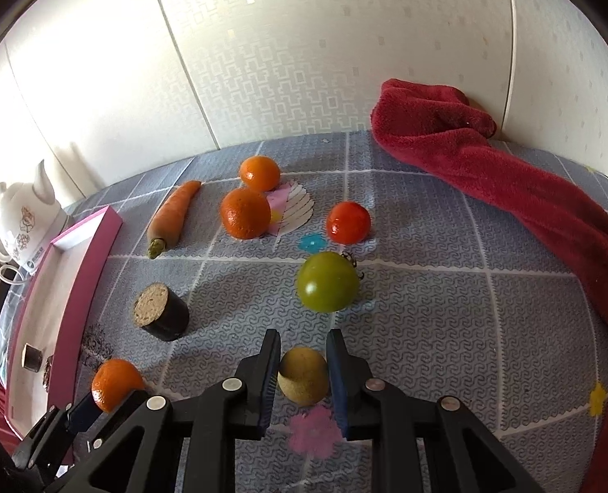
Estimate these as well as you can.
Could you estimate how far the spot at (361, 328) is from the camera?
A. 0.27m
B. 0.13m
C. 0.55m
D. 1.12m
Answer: B. 0.13m
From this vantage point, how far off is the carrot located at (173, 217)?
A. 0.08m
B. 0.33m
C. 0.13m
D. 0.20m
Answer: D. 0.20m
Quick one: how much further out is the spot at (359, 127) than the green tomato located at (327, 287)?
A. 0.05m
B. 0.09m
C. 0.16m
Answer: C. 0.16m
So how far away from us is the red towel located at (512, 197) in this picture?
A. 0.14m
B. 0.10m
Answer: A. 0.14m
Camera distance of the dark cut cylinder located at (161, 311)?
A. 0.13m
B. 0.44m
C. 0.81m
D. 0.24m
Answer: A. 0.13m
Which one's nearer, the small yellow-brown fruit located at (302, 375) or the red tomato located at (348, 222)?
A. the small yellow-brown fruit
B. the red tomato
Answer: A. the small yellow-brown fruit
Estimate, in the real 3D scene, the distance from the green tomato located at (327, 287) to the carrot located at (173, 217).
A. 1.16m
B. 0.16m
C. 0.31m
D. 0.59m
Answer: B. 0.16m
